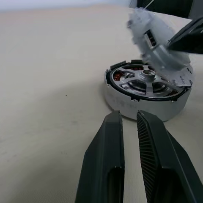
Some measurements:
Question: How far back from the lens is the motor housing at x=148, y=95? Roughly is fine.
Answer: about 6 in

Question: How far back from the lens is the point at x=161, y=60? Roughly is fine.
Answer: about 5 in

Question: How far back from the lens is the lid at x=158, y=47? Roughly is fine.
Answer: about 5 in

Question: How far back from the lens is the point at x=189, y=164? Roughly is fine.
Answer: about 2 in

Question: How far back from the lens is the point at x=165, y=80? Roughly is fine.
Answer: about 7 in

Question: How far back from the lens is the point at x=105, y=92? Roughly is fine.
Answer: about 7 in

